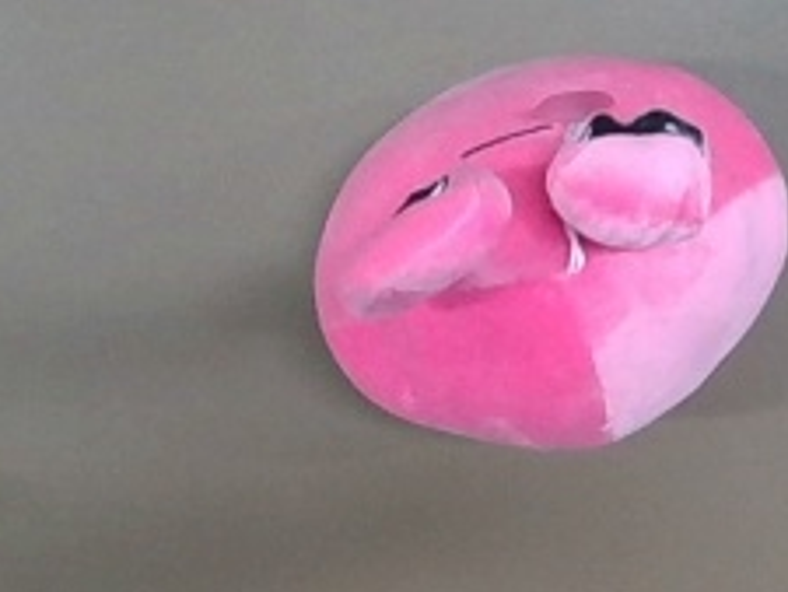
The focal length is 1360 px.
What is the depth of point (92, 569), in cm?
64.8
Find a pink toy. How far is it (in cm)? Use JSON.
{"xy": [562, 236], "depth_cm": 44.8}
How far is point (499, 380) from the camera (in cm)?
48.2
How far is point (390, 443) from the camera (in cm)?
62.9
